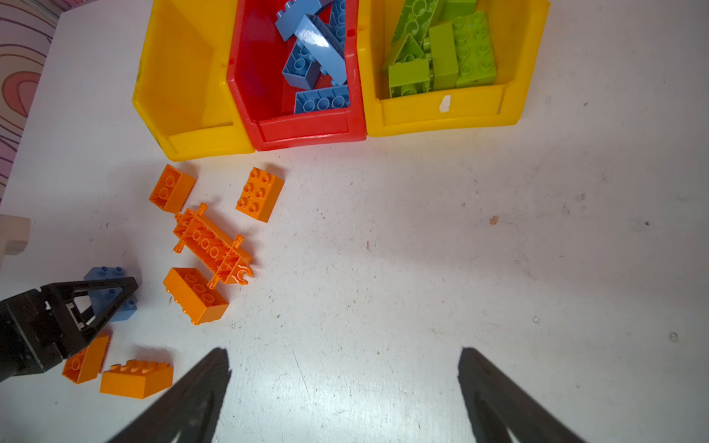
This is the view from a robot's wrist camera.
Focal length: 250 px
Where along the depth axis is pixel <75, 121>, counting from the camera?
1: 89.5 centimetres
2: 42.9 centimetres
2
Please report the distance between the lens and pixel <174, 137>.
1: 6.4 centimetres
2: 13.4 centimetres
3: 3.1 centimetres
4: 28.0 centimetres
4
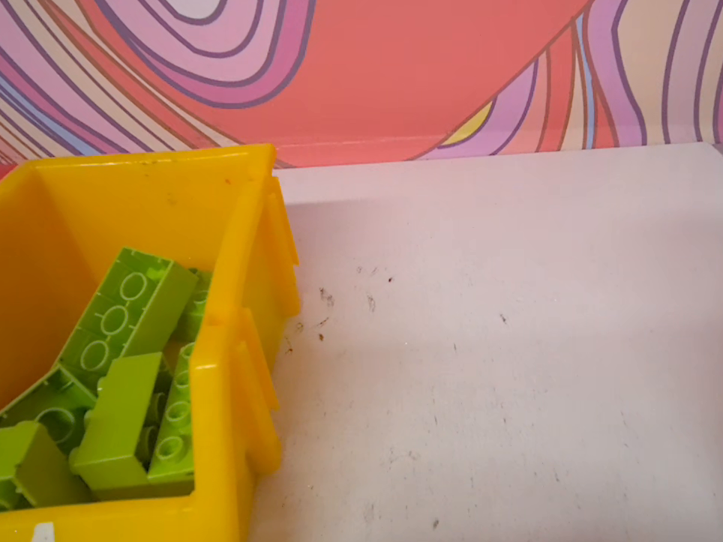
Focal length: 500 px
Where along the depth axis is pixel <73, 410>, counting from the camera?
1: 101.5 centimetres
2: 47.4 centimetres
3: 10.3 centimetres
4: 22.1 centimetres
4
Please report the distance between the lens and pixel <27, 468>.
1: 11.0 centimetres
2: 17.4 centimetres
2
